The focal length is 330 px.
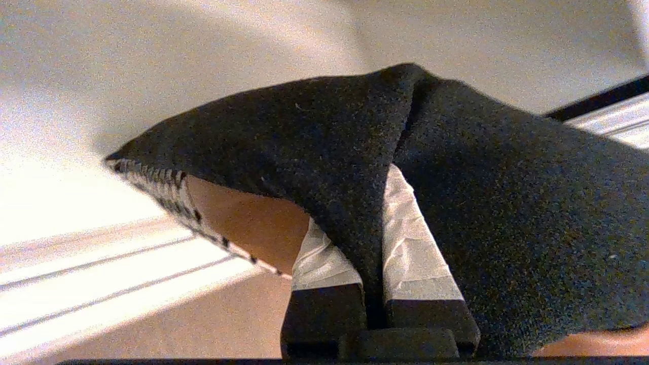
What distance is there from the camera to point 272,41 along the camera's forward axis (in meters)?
0.520

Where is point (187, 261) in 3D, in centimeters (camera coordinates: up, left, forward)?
(-9.4, 17.5, 41.7)

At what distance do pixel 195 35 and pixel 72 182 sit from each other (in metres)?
0.241

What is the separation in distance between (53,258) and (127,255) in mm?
65

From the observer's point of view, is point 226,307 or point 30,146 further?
point 226,307

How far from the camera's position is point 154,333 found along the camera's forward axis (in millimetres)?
429

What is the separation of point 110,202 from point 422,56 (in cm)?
58.8

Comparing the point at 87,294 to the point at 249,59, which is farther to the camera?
the point at 249,59

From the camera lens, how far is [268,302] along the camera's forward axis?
544 millimetres

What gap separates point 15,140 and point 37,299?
157 mm

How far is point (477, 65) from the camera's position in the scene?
59.1 cm

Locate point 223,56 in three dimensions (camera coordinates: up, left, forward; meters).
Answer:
(0.188, 0.146, 0.471)

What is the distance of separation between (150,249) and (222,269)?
0.095 meters

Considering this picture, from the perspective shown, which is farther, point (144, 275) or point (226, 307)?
point (226, 307)

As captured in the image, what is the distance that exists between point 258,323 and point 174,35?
1.425 feet

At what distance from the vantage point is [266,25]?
0.518m

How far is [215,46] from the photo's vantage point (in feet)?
1.516

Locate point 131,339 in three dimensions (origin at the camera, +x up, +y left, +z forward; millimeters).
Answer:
(-192, 245, 411)

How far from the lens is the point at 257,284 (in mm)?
541

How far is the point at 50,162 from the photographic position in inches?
13.19

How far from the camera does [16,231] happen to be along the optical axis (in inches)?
12.34
